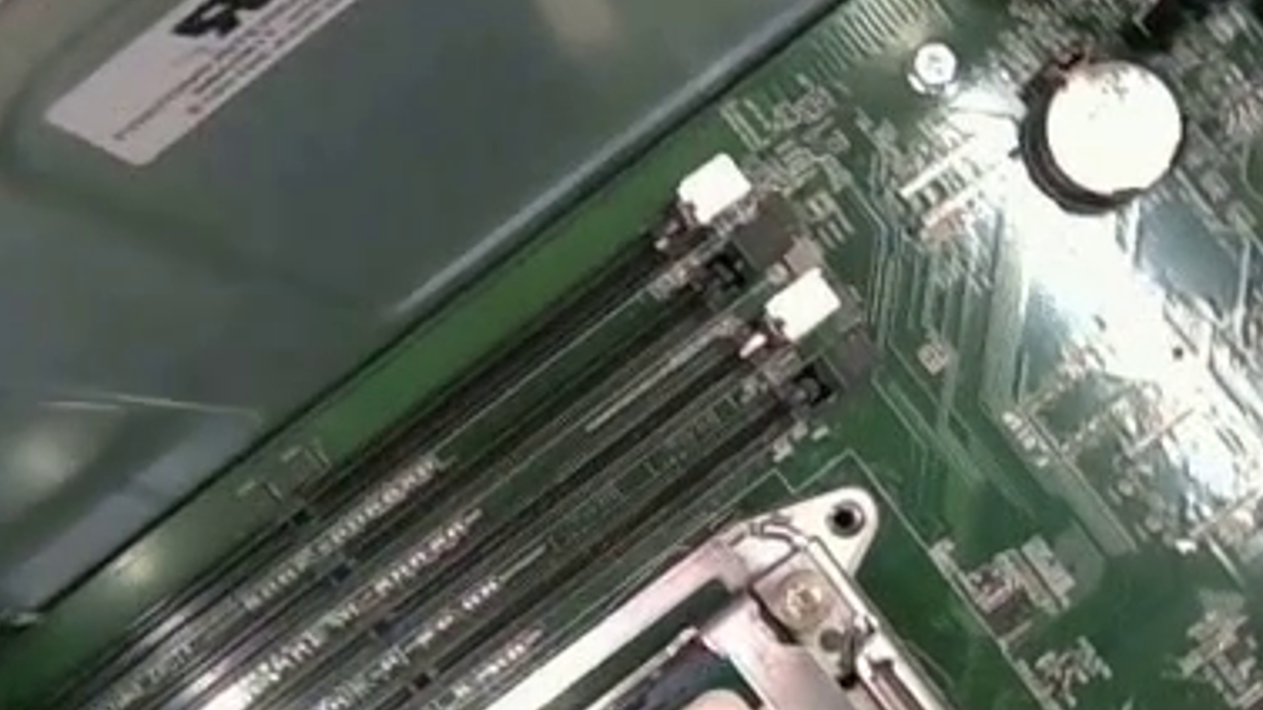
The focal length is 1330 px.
1 centimetre of clearance, enough for the coin battery?
No.
How far into the scene is the coin battery, counting from the camera (centimeters)? Round it.
Roughly 19 centimetres.
